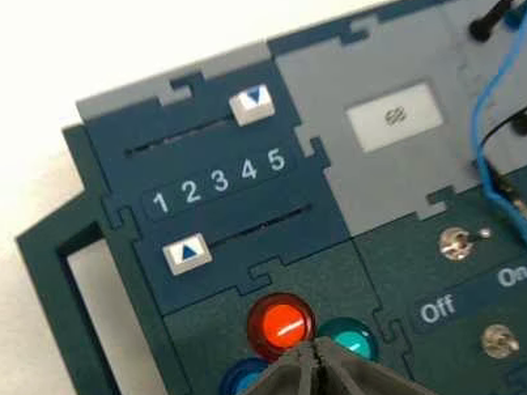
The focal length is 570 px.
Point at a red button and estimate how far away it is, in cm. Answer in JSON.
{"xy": [280, 315], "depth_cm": 26.3}
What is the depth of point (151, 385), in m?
0.338
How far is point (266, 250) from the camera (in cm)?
27.5
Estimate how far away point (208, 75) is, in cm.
28.2
